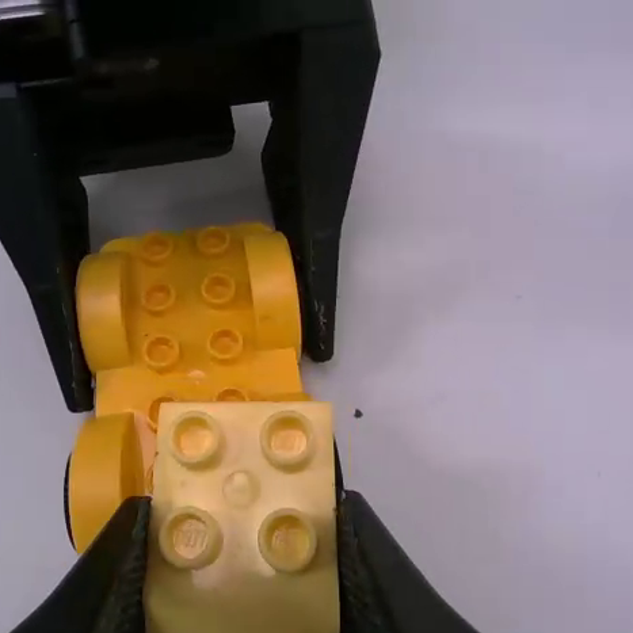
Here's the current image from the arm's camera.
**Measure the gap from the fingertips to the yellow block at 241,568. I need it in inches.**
The separation between the fingertips and the yellow block at 241,568 measures 0.4 inches.

